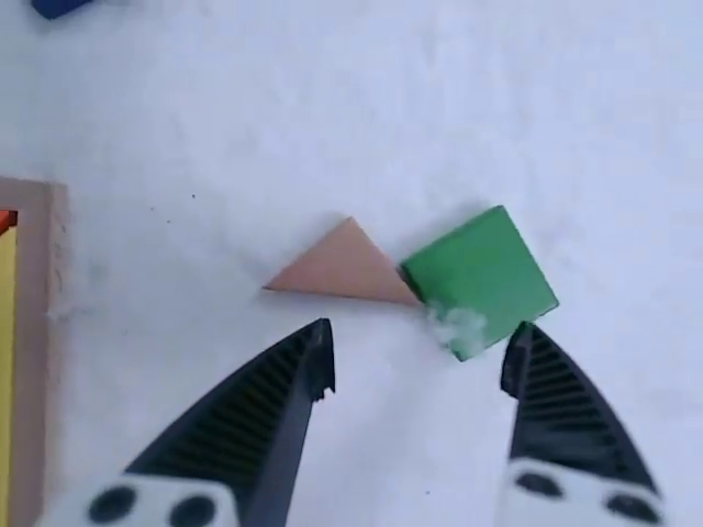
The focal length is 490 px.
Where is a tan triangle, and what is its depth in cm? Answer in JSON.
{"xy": [343, 269], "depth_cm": 15.0}
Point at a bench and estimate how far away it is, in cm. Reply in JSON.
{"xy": [220, 132], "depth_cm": 15.2}
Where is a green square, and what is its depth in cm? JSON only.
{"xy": [478, 280], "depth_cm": 15.2}
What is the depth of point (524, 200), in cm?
15.8
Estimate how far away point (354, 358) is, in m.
0.16
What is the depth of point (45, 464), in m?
0.15
